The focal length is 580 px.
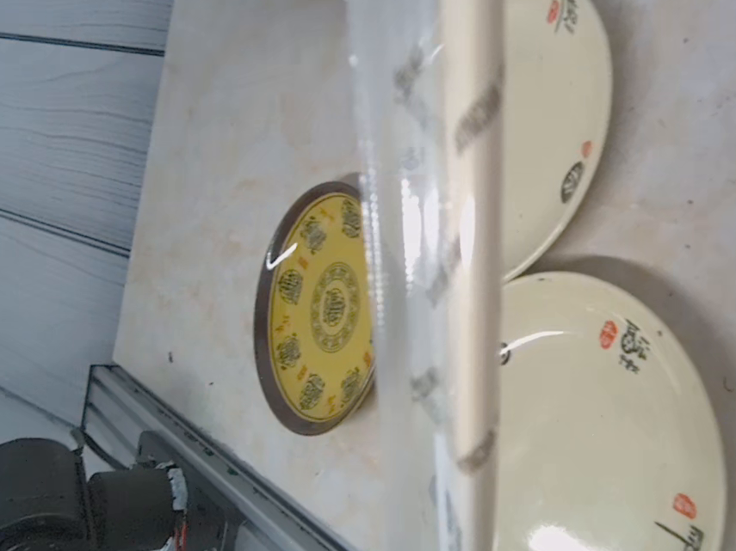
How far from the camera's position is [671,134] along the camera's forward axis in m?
0.209

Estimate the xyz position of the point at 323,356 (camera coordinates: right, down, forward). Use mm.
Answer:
(-24, 50, 380)

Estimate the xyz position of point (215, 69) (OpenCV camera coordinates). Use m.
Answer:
(-0.133, -0.176, 0.586)

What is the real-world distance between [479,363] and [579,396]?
6.98 inches

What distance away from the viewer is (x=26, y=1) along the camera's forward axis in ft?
2.256

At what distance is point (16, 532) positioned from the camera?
1.375ft

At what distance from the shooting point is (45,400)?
0.736m

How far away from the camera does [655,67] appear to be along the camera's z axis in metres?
0.219

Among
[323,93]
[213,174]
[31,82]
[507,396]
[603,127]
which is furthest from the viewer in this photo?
[31,82]

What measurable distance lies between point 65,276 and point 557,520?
0.659m

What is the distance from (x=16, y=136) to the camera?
2.280 ft

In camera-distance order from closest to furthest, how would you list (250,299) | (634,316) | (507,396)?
(634,316), (507,396), (250,299)

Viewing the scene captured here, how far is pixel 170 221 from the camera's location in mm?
628

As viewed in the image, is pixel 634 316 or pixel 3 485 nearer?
pixel 634 316

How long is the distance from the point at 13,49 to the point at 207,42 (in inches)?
8.55

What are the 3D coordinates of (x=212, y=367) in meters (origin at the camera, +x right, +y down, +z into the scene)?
(-0.123, 0.074, 0.513)

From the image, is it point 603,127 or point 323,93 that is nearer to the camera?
point 603,127

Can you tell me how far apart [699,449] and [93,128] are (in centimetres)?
72.1

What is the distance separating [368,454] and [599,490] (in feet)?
0.506

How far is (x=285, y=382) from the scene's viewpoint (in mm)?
403

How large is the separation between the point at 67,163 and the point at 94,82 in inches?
3.51

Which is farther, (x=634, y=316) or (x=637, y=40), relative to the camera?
(x=637, y=40)

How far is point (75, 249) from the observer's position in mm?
734
